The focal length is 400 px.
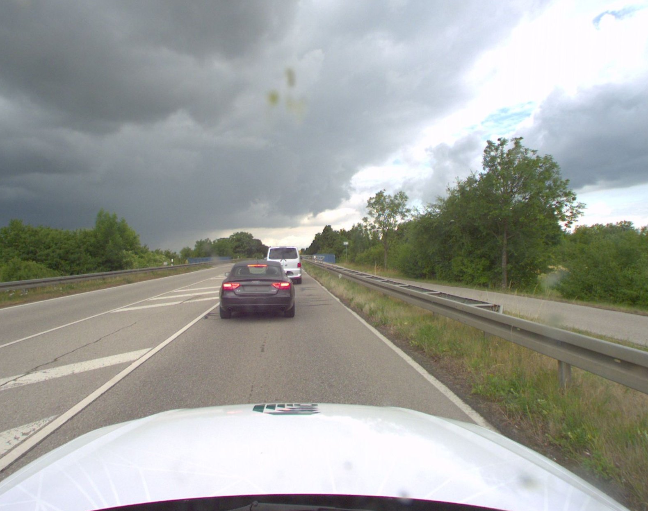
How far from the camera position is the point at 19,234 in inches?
974

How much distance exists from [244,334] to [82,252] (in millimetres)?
24241

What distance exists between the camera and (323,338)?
7.29 metres

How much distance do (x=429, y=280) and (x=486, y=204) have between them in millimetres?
5667

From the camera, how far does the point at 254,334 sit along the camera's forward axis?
24.9 ft

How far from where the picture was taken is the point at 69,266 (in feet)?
82.0

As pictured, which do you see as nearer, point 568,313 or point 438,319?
point 438,319

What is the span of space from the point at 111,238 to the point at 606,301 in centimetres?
2889

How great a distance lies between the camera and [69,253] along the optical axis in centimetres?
2516

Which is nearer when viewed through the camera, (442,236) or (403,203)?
(442,236)

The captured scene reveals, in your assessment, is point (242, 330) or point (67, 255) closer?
point (242, 330)

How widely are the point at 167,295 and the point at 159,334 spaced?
8559 millimetres

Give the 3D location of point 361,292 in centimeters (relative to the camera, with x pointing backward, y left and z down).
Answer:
(-1317, -114, 121)

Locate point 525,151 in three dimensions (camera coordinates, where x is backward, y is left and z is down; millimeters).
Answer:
(-17409, -8128, -4241)

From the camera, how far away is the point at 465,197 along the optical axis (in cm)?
1728

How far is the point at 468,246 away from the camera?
19155 millimetres

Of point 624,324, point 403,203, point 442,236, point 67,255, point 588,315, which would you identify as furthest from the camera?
point 403,203

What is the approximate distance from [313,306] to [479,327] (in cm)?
665

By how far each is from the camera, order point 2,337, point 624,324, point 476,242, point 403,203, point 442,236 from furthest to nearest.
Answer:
point 403,203, point 442,236, point 476,242, point 624,324, point 2,337

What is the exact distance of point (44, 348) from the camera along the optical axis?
6214 millimetres

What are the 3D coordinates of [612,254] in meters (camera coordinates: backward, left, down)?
(-12.79, -8.38, -0.03)

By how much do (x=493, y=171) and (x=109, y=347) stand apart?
15.2m

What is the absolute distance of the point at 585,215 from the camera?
15.5m
